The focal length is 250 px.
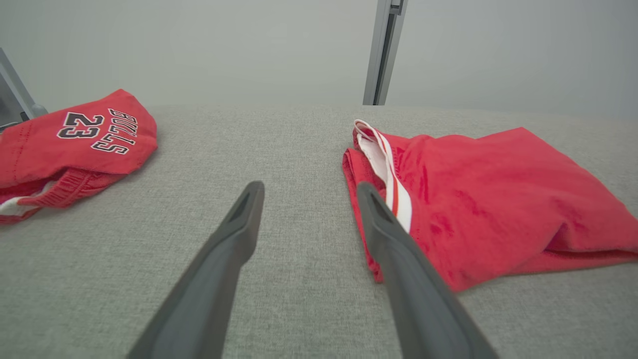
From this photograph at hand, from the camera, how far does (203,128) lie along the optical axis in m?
0.322

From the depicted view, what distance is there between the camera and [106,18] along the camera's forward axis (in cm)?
56.6

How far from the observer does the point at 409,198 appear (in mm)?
162

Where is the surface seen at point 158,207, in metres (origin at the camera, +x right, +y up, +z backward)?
(-0.136, -0.031, -0.205)

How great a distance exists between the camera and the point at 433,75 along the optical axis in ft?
2.103

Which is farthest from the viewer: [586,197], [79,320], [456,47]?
[456,47]

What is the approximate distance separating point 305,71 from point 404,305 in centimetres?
65.3

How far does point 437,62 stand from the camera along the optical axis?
0.620 metres

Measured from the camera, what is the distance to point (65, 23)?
1.864 feet

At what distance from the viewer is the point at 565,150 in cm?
28.3

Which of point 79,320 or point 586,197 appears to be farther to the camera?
point 586,197

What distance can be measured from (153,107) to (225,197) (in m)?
0.288

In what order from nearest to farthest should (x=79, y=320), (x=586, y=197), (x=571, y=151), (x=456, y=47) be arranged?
(x=79, y=320)
(x=586, y=197)
(x=571, y=151)
(x=456, y=47)

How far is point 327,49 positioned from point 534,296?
0.609 metres

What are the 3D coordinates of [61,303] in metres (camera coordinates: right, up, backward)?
(-0.163, -0.084, -0.143)

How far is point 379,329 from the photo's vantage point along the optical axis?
5.41 inches

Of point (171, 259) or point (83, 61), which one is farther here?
point (83, 61)

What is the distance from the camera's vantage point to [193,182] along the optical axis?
0.230 m

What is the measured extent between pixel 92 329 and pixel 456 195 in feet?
0.825

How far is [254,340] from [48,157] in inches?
9.00

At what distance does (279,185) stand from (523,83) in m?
0.761

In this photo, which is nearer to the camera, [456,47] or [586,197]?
[586,197]

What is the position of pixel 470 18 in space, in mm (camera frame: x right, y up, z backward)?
(361, 363, -555)
